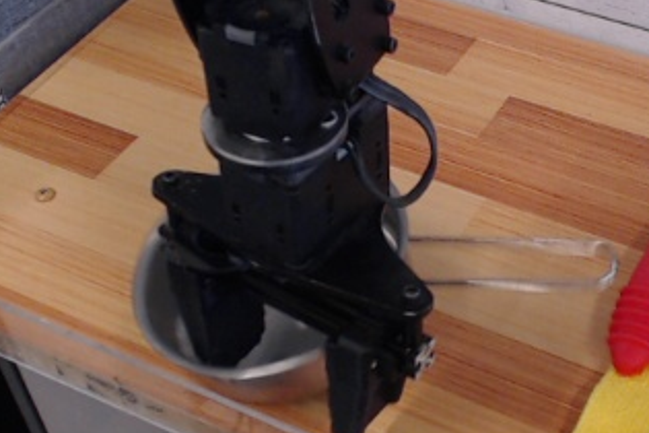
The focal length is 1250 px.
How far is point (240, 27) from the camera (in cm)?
31.6
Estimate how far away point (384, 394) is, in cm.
40.3
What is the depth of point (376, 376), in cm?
37.1
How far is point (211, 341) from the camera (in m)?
0.408
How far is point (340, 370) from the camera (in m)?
0.371
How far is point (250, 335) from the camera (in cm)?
42.7
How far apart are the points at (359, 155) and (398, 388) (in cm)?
8.2
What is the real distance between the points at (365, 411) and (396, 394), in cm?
2.6
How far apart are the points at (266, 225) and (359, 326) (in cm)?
4.0
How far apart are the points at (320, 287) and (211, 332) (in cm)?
6.3
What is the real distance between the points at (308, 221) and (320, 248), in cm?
1.4
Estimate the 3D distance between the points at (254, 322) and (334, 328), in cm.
5.9
